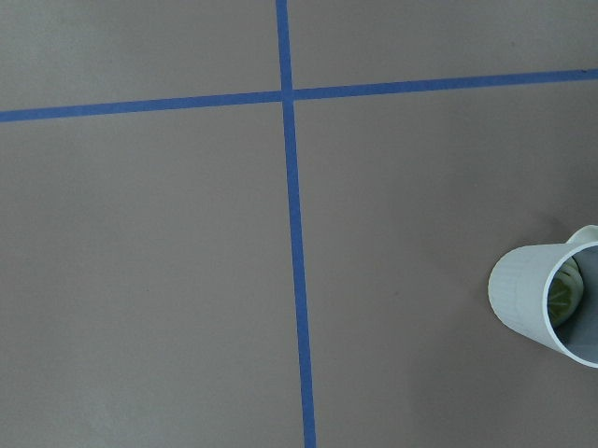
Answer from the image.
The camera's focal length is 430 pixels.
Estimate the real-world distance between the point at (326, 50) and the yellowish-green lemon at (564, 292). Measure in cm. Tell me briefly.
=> Approximately 28.7 centimetres.
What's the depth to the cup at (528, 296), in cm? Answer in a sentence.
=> It's roughly 31.2 centimetres from the lens.
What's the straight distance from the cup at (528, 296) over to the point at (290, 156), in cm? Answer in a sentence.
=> The distance is about 21.9 centimetres.
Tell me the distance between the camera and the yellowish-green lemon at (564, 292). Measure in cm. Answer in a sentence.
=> It's about 35.0 centimetres away.
